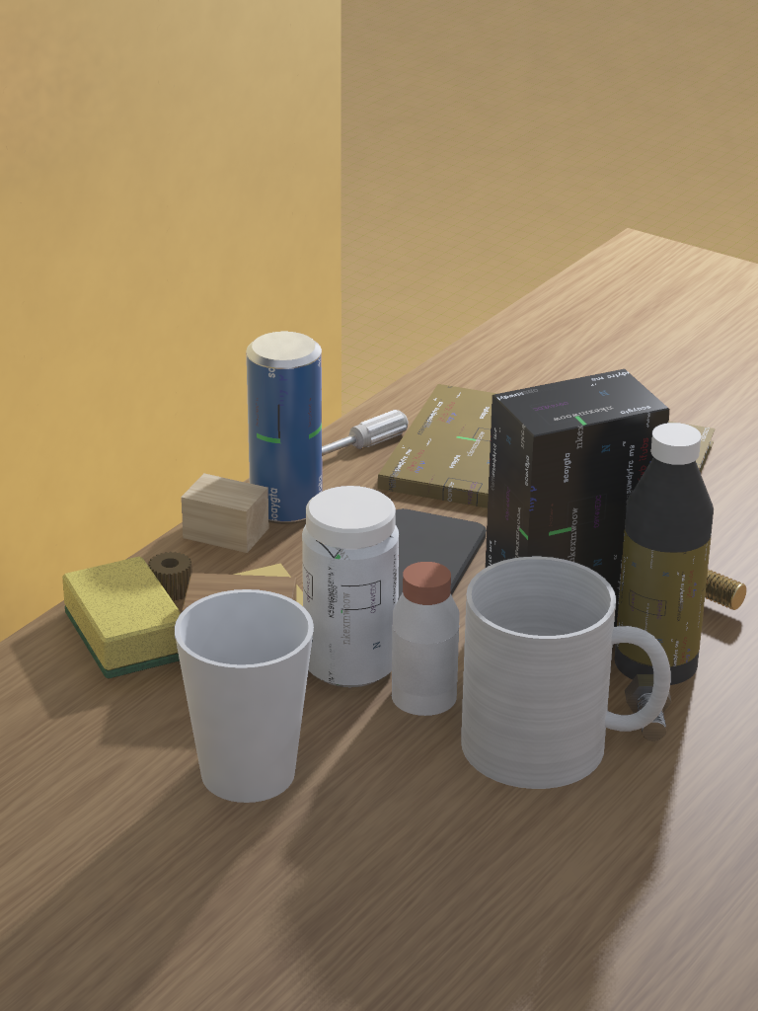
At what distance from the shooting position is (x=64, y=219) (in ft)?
6.223

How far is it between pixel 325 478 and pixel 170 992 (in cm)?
55.3

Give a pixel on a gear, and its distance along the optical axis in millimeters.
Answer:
[172, 573], 1481 millimeters

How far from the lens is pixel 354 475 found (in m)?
1.640

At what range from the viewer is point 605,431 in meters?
1.363

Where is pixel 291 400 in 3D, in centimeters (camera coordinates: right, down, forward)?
(-6.1, -7.4, 152.2)

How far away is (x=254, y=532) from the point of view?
1.549m

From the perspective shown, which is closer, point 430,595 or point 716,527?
point 430,595

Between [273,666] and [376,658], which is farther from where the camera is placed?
[376,658]

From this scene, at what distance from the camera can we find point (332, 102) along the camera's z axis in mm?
2181

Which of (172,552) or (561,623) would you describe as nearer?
(561,623)

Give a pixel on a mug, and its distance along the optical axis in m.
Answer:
[545, 680], 1.277 m

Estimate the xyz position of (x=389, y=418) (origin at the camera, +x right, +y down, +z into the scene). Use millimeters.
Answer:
(8, -68, 1680)

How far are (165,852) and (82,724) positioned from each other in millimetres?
139

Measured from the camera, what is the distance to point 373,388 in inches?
122.51

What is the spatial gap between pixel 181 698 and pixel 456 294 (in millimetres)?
2053

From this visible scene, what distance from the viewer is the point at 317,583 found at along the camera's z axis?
136.7 centimetres

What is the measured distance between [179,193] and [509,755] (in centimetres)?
87.8

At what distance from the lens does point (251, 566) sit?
5.020 feet
